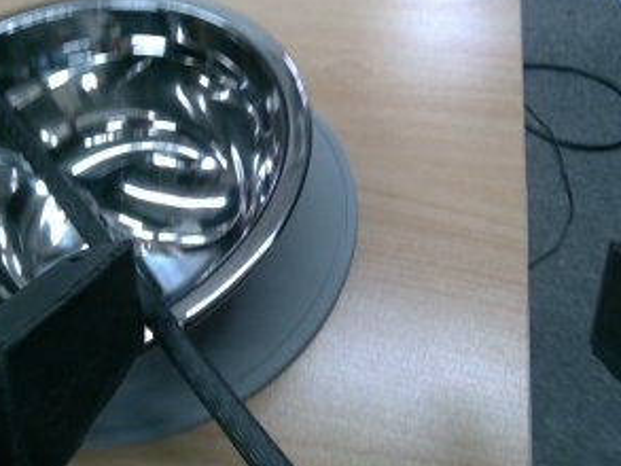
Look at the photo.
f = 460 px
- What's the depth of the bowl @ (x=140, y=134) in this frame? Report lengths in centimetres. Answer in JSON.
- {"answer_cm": 18.0}
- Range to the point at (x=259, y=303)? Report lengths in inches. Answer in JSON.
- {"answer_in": 6.0}
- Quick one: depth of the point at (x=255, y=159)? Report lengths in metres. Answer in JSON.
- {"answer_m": 0.151}
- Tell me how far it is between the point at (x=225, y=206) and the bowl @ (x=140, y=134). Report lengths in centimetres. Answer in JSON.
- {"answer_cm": 5.4}
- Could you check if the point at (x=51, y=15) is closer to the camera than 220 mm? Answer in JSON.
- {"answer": true}
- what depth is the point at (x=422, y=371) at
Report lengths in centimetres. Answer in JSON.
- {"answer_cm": 14.3}
